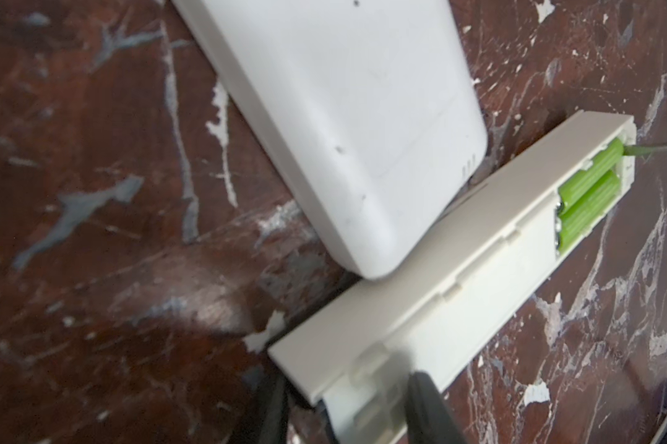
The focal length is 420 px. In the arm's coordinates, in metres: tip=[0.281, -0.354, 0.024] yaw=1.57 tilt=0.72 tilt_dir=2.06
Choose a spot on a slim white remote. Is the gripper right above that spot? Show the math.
Slim white remote: at (430, 305)
Going straight down, the gripper lands at: (344, 401)
Gap right in the image ≈ 0.020 m
Gap up in the image ≈ 0.019 m
Image right, in the arm's axes = (cos(yaw), sin(yaw)) = (cos(1.57), sin(1.57)) = (0.001, 1.000)
Image up, in the arm's axes = (-sin(yaw), cos(yaw)) = (-1.000, 0.001)
Move = gap right * image right + gap up * image up = 0.020 * (0.001, 1.000) + 0.019 * (-1.000, 0.001) = (-0.019, 0.020) m
Target = tip + move = (0.281, -0.354) + (-0.019, 0.020) = (0.262, -0.334) m
Distance to move = sqrt((-0.019)^2 + 0.020^2) = 0.028 m
Lined up (within 0.02 m)? 0.028 >= 0.02, so no
